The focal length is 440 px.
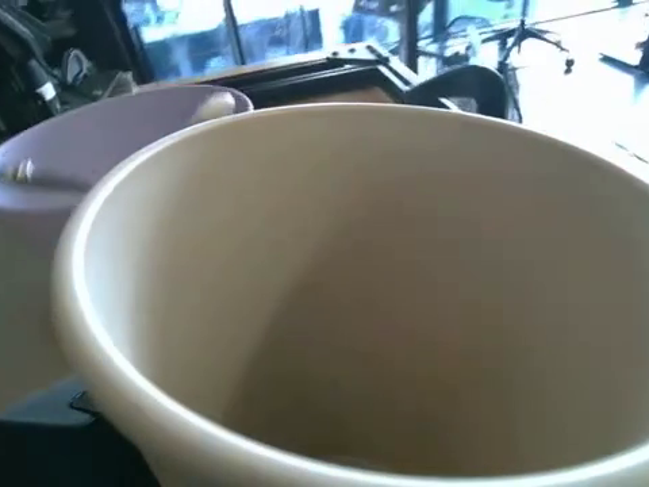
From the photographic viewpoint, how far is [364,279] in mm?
110

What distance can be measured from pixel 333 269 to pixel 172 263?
4.3 cm

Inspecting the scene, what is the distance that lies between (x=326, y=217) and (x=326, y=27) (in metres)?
3.07

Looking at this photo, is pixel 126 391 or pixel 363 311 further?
pixel 363 311

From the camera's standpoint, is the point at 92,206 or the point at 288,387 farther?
the point at 288,387

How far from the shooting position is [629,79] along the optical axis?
2318 mm

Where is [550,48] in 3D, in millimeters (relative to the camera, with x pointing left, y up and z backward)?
(-1442, 1247, -2797)

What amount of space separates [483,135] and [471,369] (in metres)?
0.05

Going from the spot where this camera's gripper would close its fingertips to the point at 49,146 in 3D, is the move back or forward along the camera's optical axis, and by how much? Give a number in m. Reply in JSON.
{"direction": "forward", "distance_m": 0.149}

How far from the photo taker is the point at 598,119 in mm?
2009

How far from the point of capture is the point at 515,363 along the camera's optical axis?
91 millimetres

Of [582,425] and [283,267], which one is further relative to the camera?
[283,267]

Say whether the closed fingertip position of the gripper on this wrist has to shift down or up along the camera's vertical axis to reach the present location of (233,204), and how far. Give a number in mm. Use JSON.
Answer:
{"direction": "up", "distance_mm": 27}

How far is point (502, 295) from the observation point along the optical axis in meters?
0.10

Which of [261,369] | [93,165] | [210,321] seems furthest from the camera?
[93,165]

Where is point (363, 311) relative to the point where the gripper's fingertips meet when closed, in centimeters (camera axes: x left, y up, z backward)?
(-0.1, 0.1, -0.3)

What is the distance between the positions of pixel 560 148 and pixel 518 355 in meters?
0.04

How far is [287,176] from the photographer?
97mm

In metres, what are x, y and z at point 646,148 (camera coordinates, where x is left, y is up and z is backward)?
(-1.298, 0.384, -1.771)

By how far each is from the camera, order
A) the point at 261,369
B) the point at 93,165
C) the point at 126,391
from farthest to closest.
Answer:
the point at 93,165 > the point at 261,369 > the point at 126,391

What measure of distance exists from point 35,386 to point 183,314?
0.16 meters

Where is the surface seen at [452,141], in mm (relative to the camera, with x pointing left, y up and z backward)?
(-28, 22, -95)

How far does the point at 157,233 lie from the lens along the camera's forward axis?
0.07m

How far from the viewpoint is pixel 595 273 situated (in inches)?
3.07

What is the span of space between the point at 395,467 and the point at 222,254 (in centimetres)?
8.5

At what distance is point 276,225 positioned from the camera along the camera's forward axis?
10.0 centimetres

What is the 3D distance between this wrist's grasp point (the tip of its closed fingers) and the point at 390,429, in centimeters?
3.9
